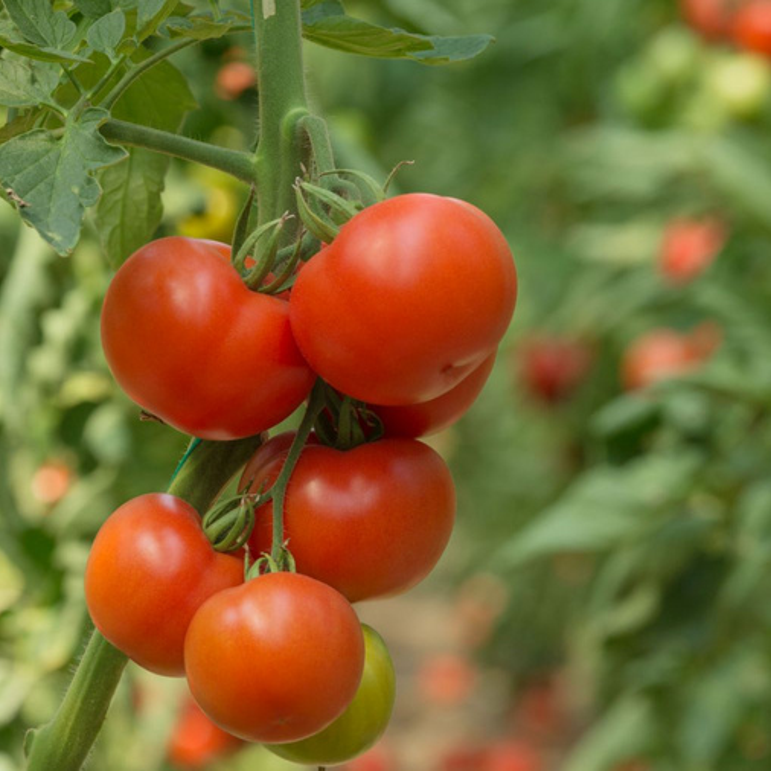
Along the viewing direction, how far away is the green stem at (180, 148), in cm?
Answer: Estimated at 69.0 cm.
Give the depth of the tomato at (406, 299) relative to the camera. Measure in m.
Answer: Somewhere near 0.661 m.
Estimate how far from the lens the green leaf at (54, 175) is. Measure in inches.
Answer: The green leaf at (54, 175) sits about 25.5 in away.
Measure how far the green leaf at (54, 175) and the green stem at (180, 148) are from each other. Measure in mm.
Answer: roughly 55 mm
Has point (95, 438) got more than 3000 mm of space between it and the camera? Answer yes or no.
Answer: No
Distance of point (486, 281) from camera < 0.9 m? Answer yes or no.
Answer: Yes
